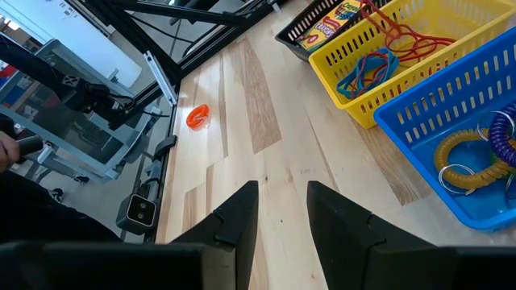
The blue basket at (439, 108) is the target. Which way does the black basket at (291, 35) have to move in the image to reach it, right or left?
right
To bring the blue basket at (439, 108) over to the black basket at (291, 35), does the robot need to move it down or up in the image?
up
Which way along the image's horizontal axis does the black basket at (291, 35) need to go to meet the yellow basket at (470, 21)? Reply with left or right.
right
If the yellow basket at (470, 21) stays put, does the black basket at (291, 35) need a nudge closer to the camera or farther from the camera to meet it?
closer
